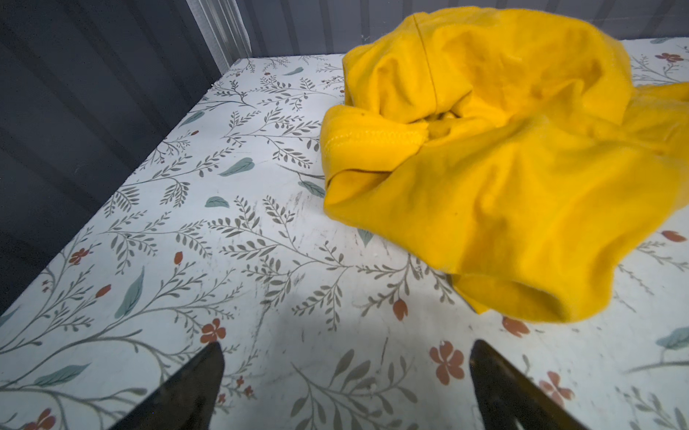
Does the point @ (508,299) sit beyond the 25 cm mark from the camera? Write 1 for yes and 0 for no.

0

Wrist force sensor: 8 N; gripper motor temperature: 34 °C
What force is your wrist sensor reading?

My wrist force sensor is reading 8 N.

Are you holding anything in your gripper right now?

No, my gripper fingers are apart with nothing between them.

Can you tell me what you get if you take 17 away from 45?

Taking 17 away from 45 leaves 28.

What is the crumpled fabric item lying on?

It is lying on a white surface patterned with leafy branches and flowers.

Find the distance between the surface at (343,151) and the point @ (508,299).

Around 10.3 cm.

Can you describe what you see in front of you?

I see a crumpled yellow piece of fabric, perhaps a garment, towards the back right of a white surface with a floral and leaf print. Dark grey, vertically striped panels or curtains stand behind it and to the left. Two dark, blurry gripper fingers show at the bottom edge.

